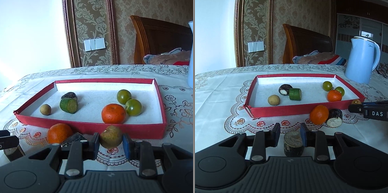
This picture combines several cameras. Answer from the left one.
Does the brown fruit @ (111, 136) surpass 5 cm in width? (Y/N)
N
